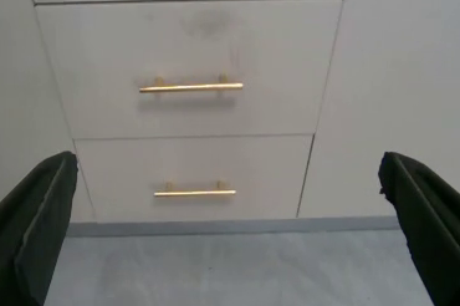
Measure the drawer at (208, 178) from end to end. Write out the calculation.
Actual span ≈ 35.8 cm
Edges: (87, 181), (302, 176)
Span in pixels = √((302 − 87)² + (181 − 176)²) = 215 px
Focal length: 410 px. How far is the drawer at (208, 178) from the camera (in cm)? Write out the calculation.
Depth = focal length × actual span / span in pixels = 410 × 35.8 / 215 = 68.3 cm
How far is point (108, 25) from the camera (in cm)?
50.0
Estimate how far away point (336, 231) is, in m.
0.84
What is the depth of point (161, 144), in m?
0.63
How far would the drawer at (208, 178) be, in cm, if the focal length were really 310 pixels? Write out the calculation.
Depth = focal length × actual span / span in pixels = 310 × 35.8 / 215 = 51.6 cm
